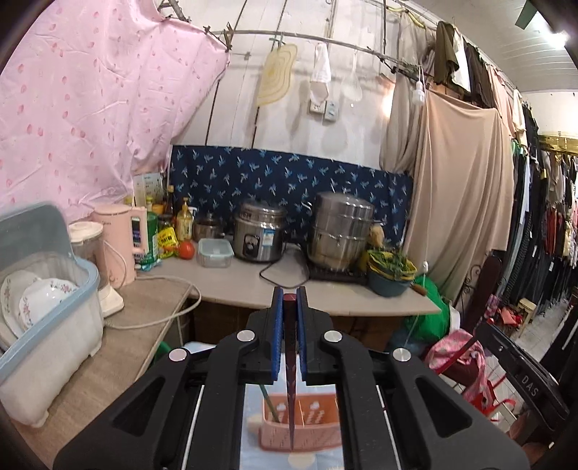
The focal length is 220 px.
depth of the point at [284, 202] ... 122.6cm
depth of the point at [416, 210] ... 114.0cm
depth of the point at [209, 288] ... 74.0cm
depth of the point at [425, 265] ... 96.3cm
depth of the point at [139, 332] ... 41.2cm
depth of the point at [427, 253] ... 122.2cm
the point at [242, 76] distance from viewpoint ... 108.3cm
